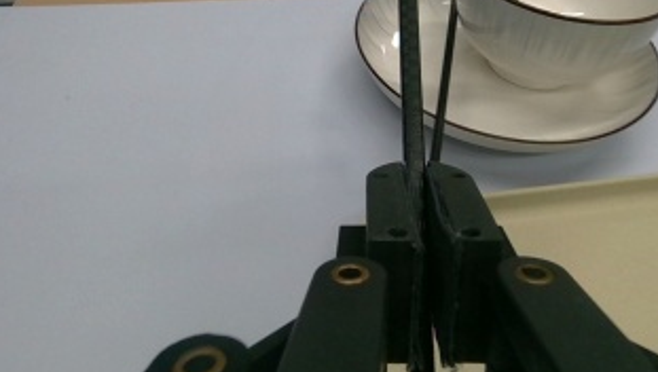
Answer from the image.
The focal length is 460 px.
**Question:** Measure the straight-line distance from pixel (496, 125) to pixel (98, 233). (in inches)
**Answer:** About 8.2 inches, straight-line.

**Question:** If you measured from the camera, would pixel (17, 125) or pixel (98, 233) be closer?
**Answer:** Pixel (98, 233).

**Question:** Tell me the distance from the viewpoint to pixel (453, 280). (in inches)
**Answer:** Close to 3.0 inches.

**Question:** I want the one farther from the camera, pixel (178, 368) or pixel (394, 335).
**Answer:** It's pixel (394, 335).

